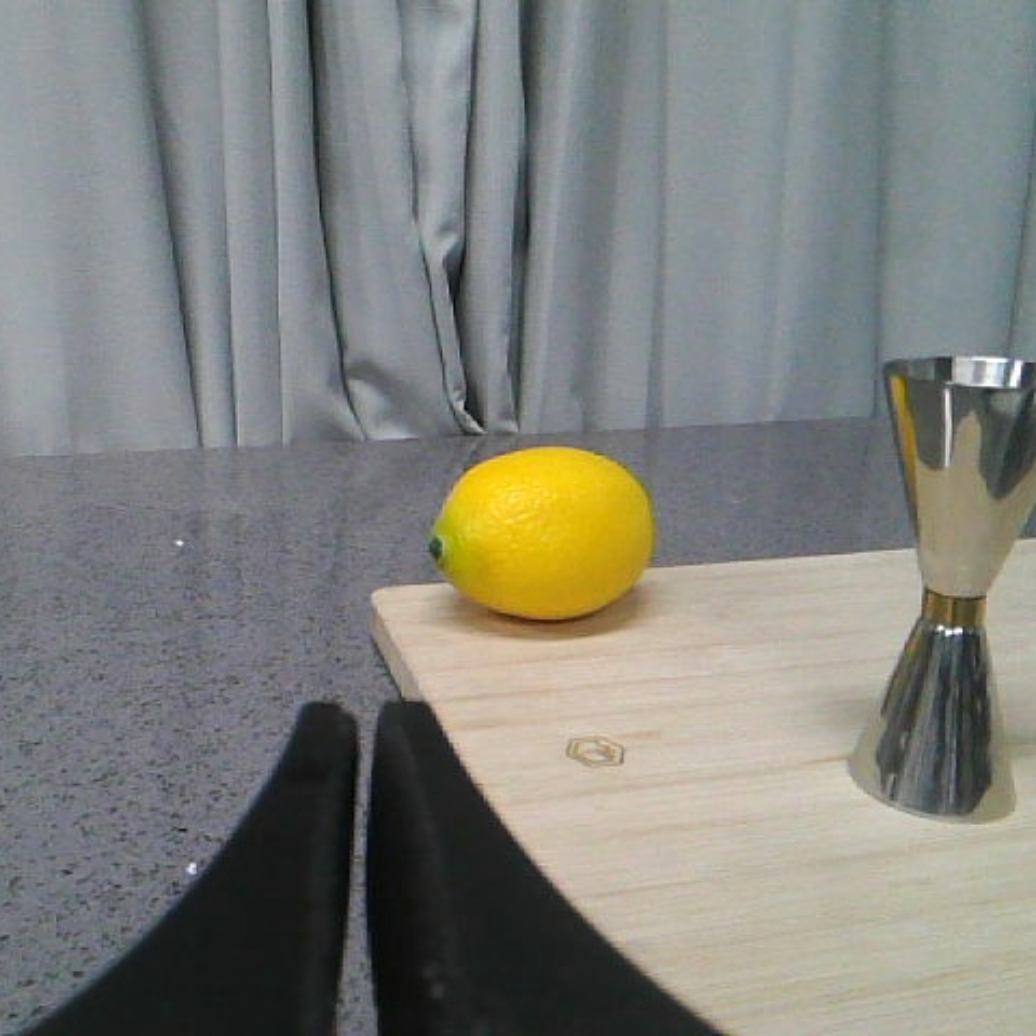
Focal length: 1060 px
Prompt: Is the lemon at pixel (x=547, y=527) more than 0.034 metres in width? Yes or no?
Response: Yes.

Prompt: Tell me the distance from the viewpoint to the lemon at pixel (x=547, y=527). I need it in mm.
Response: Looks like 373 millimetres.

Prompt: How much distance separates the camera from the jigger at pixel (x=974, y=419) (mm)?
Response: It's roughly 266 millimetres from the lens.

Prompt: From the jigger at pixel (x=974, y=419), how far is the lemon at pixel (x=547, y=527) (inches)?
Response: Somewhere around 5.6 inches.

